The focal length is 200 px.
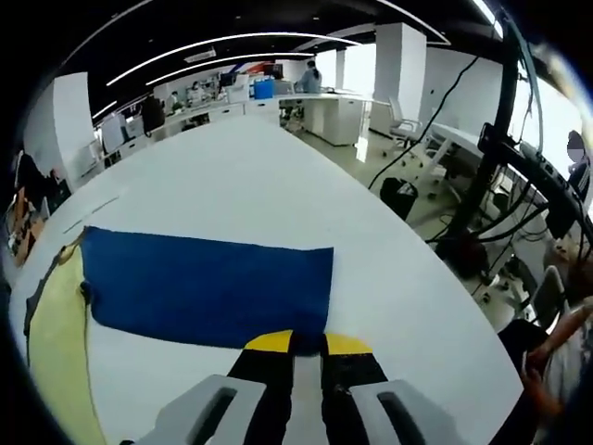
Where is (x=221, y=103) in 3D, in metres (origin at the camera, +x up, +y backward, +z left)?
(1.670, -1.814, 1.001)

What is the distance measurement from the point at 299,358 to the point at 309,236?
107 millimetres

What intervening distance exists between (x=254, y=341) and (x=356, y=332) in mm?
73

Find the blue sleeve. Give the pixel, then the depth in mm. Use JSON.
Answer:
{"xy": [204, 289], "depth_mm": 141}

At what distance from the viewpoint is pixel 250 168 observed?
0.27 m

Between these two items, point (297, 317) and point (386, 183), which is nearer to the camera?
point (297, 317)

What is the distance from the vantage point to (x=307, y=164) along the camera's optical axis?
27.6 centimetres

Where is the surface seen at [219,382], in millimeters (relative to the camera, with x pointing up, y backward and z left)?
(-52, -54, 31)

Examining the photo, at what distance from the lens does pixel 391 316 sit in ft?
0.44

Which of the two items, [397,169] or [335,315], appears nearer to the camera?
[335,315]

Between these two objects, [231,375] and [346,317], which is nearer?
[231,375]

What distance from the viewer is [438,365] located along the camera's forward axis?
0.10m

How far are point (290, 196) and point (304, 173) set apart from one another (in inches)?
2.13

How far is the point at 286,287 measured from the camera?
0.14 m

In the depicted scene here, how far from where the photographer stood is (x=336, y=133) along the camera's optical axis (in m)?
2.41

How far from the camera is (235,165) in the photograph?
0.28m

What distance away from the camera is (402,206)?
1213 mm

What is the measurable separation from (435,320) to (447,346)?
27mm
